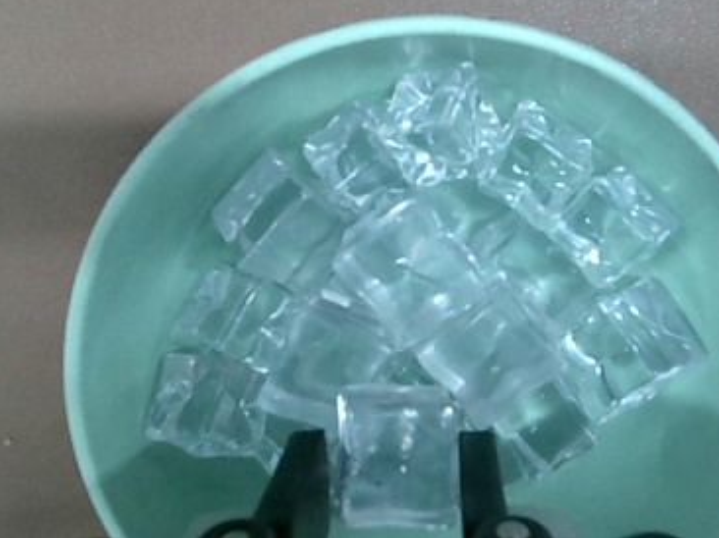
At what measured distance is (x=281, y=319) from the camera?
166mm

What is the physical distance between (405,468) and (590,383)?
0.04m

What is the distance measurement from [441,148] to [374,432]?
0.06m

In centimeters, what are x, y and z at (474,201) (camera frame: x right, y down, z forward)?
(2.4, -1.4, 15.6)

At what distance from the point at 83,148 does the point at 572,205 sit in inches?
4.56

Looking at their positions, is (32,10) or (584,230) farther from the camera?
(32,10)

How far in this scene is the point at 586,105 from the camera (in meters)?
0.14

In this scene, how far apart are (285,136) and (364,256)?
0.03 metres

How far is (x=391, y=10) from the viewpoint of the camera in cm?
17.3

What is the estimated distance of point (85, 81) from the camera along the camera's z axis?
0.600 feet

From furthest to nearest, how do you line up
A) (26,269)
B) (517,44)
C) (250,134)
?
(26,269)
(250,134)
(517,44)

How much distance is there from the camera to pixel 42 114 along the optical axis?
18.6cm

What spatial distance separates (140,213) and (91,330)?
0.02 metres

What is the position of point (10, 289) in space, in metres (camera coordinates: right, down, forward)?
(-0.085, 0.005, 0.197)

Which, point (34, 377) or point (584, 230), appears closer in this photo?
point (584, 230)

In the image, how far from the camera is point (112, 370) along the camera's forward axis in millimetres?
155

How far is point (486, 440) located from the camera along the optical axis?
0.15 metres

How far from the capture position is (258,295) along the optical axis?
0.544 feet

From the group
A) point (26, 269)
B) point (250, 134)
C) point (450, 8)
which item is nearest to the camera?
point (250, 134)

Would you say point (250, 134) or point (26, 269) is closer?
point (250, 134)

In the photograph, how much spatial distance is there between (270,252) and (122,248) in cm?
3.1

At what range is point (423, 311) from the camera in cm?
16.2

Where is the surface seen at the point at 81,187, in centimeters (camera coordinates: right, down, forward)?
(-6.6, -2.0, 18.9)
